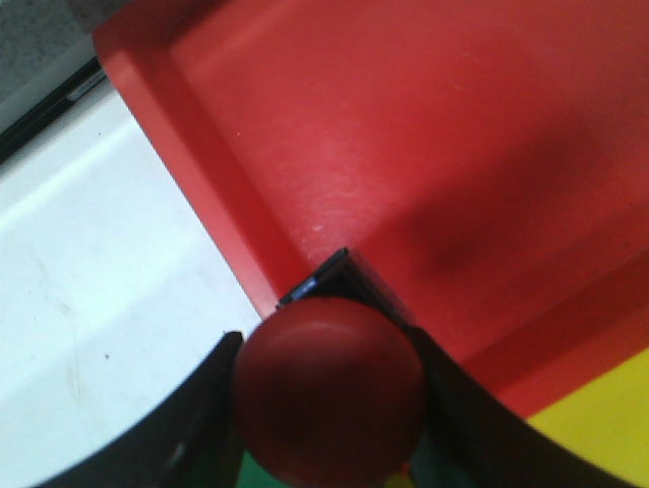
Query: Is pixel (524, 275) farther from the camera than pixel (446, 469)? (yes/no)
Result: Yes
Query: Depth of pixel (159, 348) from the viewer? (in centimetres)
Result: 26.5
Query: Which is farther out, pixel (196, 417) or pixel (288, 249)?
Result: pixel (288, 249)
